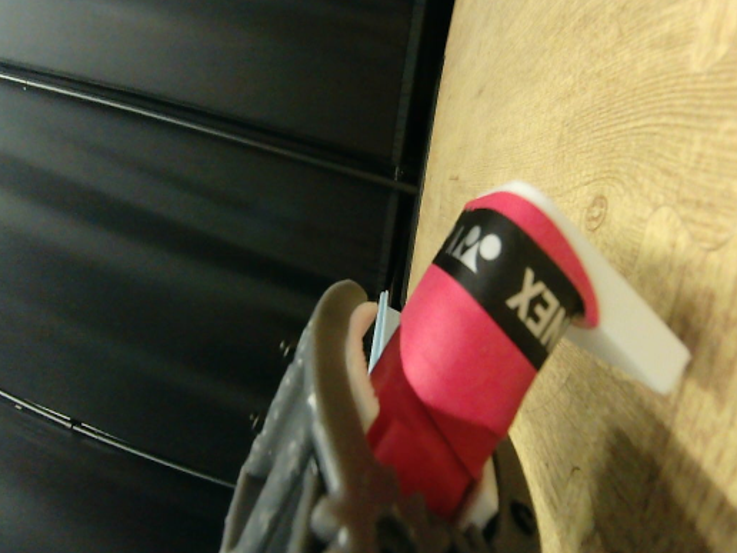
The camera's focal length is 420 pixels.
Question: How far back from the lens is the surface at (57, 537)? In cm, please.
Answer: 70.7 centimeters.

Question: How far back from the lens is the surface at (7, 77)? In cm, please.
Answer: 62.0 centimeters.

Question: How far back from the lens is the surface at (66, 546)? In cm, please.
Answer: 70.0 centimeters.

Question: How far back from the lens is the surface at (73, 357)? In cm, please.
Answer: 81.9 centimeters.

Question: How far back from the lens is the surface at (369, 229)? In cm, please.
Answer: 64.6 centimeters.

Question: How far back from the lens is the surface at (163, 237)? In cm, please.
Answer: 67.8 centimeters.

